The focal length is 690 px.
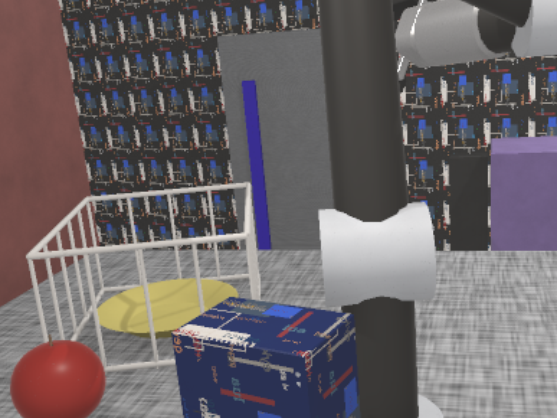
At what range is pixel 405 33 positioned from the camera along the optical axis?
0.676m

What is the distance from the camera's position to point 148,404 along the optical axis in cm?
65.0

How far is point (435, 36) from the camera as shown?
642 millimetres

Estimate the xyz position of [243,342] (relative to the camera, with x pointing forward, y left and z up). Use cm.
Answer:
(40.2, 2.0, -7.7)

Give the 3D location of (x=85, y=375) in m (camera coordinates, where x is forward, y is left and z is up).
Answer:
(0.604, 0.166, -0.143)

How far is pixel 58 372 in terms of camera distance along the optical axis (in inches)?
23.39

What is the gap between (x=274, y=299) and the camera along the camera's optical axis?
2.886 ft

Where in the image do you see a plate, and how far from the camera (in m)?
(166,306), 0.879 m

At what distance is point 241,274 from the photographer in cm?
96.0

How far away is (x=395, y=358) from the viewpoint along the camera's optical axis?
486mm

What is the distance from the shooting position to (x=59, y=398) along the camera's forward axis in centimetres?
59.0
